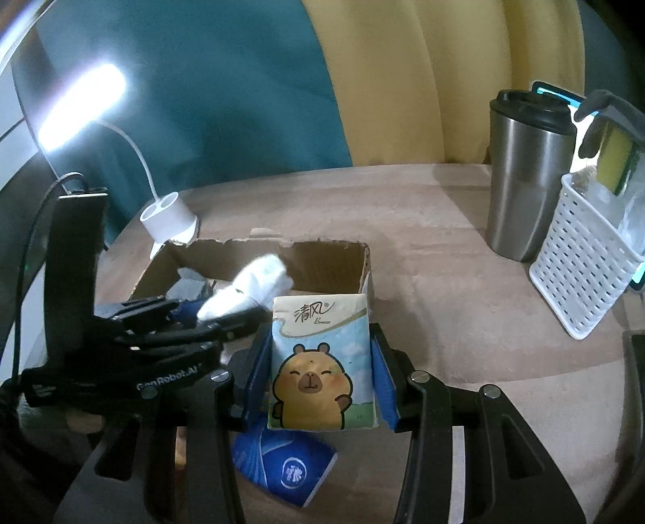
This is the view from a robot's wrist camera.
Question: Check whether pixel (x=472, y=333) lies at a greater depth than pixel (x=159, y=109). Return a boolean.
Answer: false

Question: Check whether pixel (x=227, y=267) lies at a greater depth than pixel (x=112, y=236). Return a boolean.
Answer: false

Question: Check whether pixel (x=359, y=454) lies at a greater depth than pixel (x=308, y=263). Return a boolean.
Answer: false

